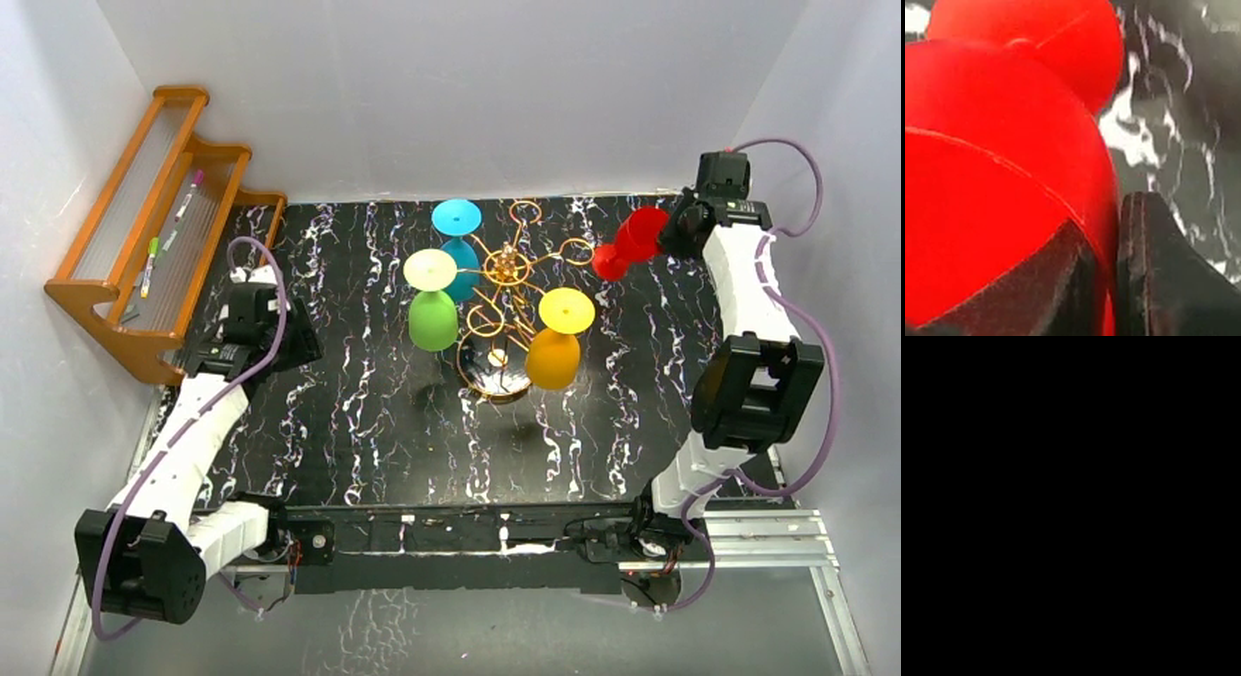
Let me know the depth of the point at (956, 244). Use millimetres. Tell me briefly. Roughly 187 mm from the viewpoint.
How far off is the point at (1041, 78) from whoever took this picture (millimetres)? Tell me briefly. Looks like 158 mm.
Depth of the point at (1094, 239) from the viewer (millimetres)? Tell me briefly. 124 mm or so.
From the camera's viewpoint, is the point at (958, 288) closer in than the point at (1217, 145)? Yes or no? Yes
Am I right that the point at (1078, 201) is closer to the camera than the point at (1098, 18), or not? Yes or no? Yes
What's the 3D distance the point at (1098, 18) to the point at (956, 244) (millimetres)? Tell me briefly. Best guess: 83 mm.
